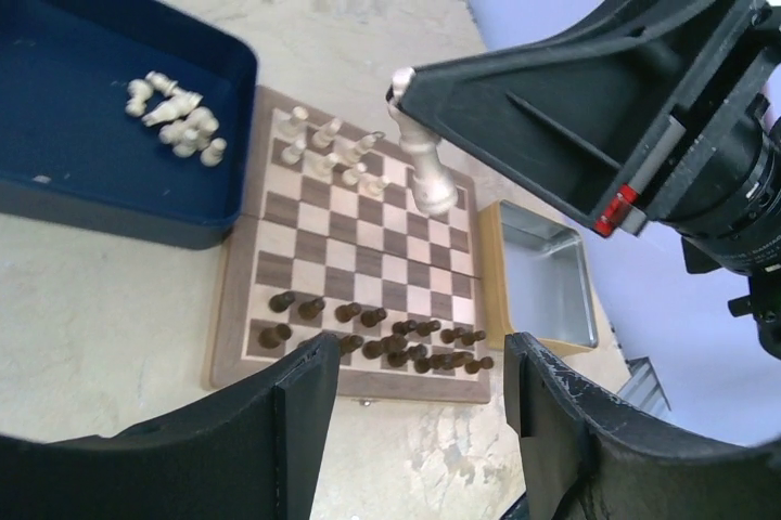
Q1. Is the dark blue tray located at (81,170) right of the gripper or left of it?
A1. I'm going with left.

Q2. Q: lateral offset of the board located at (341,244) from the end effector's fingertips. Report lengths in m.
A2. It comes to 0.098 metres to the left.

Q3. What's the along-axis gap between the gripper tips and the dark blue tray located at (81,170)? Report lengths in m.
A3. About 0.204 metres along the axis.

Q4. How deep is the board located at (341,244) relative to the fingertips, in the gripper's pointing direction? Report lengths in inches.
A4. Roughly 9.3 inches ahead of the tips.

